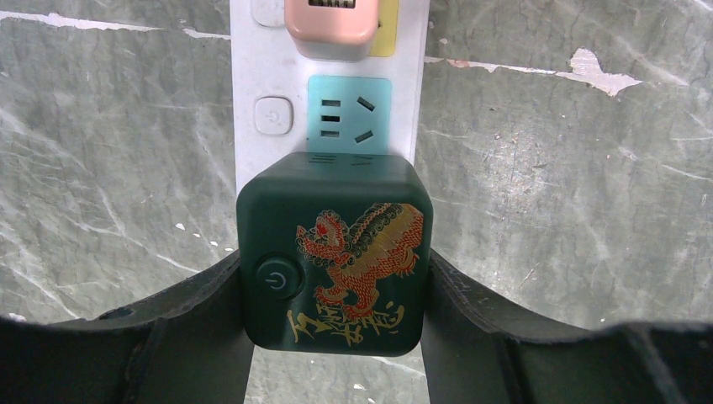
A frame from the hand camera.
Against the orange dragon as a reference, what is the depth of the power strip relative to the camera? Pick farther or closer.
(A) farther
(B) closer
A

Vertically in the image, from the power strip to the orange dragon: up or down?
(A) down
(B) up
A

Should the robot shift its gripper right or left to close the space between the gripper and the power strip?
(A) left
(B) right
A

